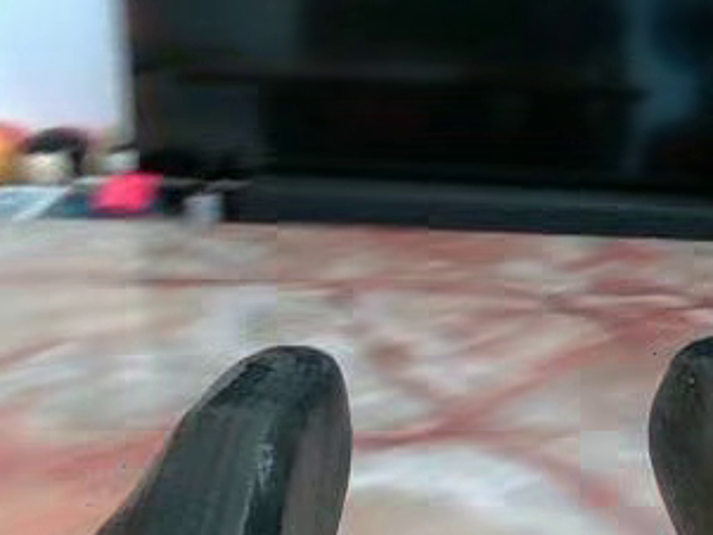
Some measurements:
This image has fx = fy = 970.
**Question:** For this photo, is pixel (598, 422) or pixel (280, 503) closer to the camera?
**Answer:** pixel (280, 503)

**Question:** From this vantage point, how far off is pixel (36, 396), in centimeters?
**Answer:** 48.7 centimeters

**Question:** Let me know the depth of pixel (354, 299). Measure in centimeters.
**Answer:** 62.5 centimeters

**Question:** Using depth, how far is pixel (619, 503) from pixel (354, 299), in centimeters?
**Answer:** 27.5 centimeters

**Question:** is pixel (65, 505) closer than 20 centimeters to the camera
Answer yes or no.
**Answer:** no

